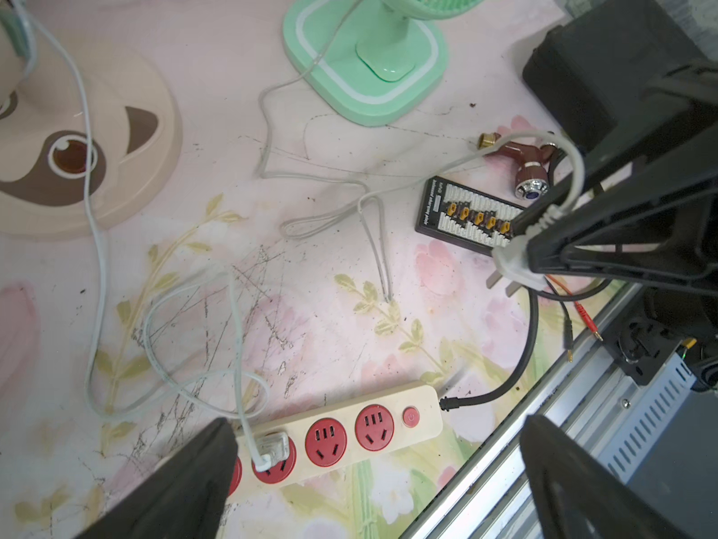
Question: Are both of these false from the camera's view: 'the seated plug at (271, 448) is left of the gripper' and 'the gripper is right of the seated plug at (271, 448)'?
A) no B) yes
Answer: A

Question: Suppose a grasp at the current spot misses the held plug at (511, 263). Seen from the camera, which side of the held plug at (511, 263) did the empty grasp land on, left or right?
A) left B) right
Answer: A

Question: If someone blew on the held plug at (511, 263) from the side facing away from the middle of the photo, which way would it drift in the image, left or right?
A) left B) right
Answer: A

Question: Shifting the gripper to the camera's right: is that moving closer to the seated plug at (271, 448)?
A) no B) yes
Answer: A

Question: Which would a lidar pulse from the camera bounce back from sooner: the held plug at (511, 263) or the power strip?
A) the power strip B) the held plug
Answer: B

